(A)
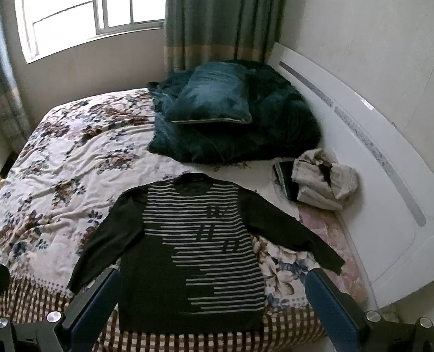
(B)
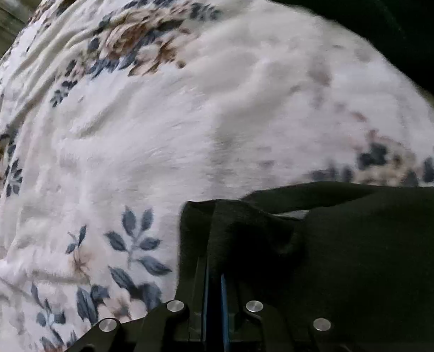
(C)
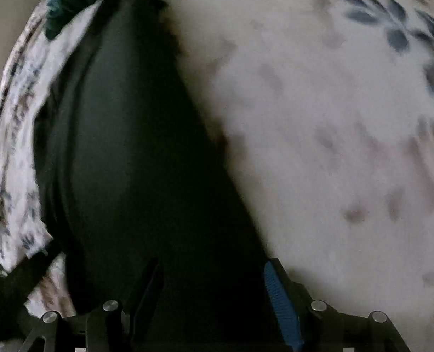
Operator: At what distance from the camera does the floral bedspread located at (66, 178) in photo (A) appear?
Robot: Its depth is about 68.1 cm.
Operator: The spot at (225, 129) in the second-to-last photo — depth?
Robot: Looks like 16.9 cm.
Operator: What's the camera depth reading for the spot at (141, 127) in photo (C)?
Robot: Maybe 15.0 cm.
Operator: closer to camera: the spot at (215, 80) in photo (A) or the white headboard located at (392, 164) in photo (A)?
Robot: The white headboard located at (392, 164) in photo (A), it seems.
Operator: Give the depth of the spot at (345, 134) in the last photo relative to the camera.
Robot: Depth: 12.1 cm.
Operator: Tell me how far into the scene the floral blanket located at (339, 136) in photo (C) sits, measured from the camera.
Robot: I'd say 12.2 cm.
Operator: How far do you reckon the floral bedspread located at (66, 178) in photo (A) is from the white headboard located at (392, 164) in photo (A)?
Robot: The distance is about 107.1 cm.
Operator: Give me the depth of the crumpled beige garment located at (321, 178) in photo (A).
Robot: About 65.2 cm from the camera.
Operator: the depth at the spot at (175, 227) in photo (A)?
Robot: About 57.3 cm.
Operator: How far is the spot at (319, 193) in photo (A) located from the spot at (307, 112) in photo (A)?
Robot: The distance is about 35.0 cm.
